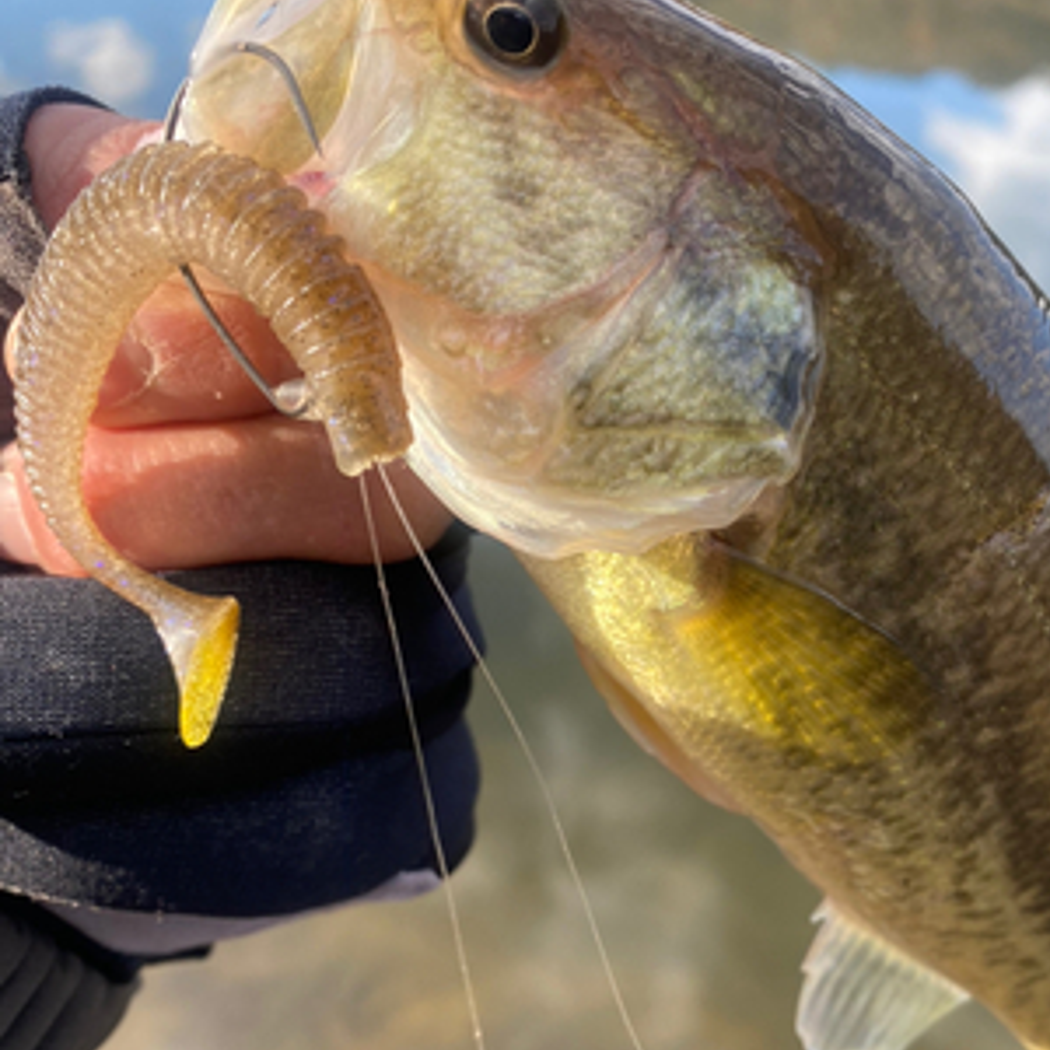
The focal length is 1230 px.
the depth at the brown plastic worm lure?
6 inches.
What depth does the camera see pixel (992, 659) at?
9 inches.
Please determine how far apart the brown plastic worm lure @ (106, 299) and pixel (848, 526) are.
5 inches.
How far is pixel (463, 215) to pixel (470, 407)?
1 inch.
